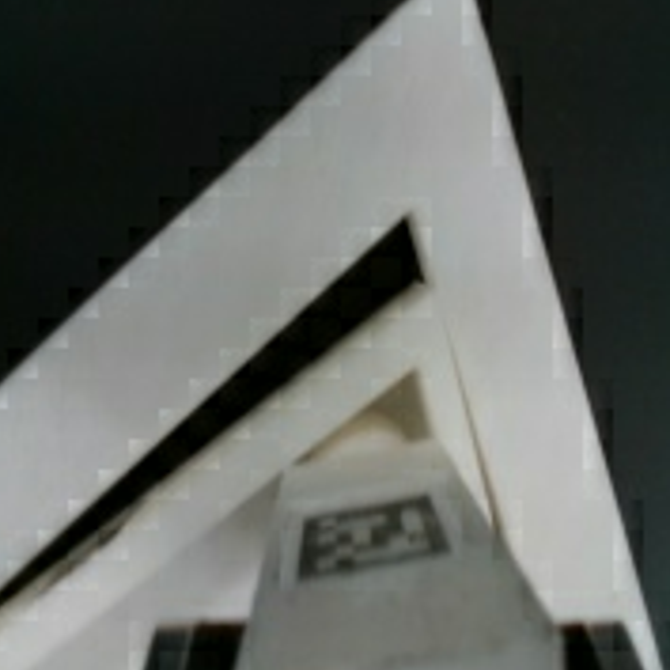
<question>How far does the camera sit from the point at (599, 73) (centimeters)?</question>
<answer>13 centimeters from the camera.</answer>
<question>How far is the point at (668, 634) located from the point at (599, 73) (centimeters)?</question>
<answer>Approximately 8 centimeters.</answer>
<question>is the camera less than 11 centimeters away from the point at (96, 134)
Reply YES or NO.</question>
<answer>NO</answer>
